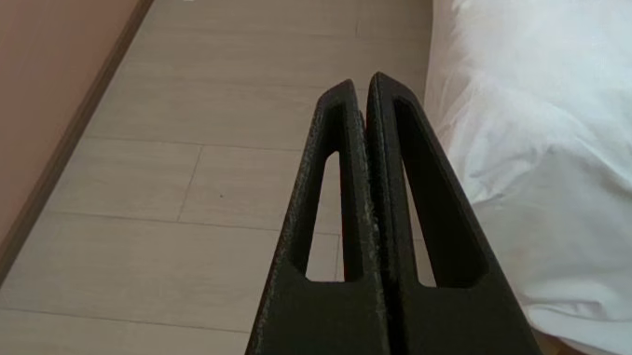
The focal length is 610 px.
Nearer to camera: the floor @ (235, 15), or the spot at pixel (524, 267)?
The spot at pixel (524, 267)
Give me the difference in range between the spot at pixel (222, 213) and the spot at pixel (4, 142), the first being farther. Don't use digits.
One hundred fifty millimetres
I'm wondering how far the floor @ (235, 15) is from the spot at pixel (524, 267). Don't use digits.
One thousand one hundred ninety millimetres
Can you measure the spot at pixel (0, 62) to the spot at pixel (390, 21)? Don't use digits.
Nine hundred fifty-five millimetres
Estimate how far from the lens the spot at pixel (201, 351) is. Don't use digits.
Nine hundred thirty-seven millimetres
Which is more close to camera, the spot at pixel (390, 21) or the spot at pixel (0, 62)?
The spot at pixel (0, 62)
